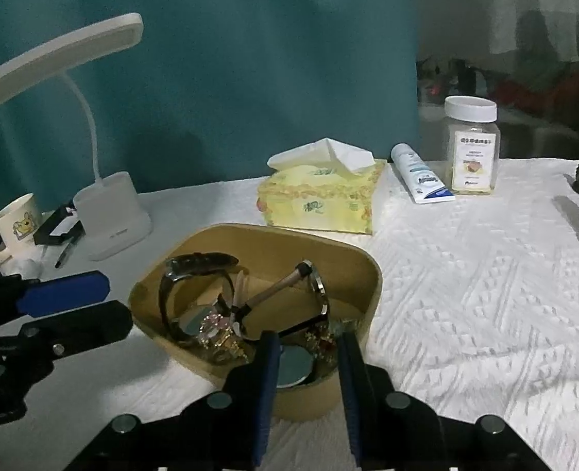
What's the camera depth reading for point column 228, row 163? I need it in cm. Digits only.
46.2
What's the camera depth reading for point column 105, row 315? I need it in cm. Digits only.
11.8
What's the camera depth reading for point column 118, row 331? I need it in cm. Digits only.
12.3
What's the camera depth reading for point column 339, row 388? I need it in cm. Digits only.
15.2
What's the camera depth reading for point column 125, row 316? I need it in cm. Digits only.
12.5
